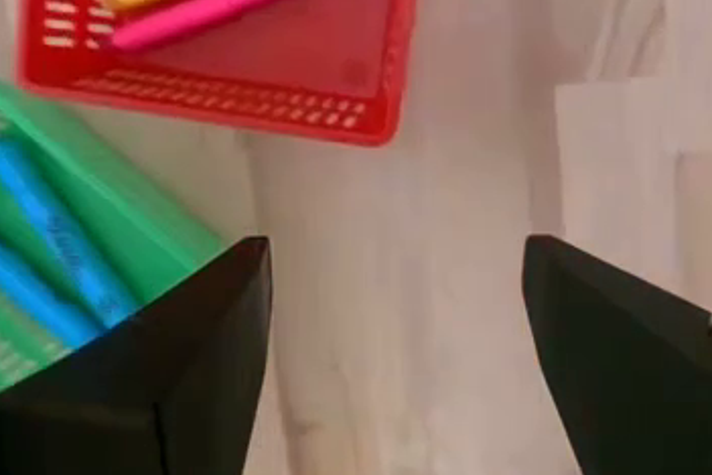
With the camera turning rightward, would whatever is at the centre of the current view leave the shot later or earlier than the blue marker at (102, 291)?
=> Later.
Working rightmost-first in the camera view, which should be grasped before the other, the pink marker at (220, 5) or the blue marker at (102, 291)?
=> The pink marker.
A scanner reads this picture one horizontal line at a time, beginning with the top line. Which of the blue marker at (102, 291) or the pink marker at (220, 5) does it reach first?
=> The pink marker.
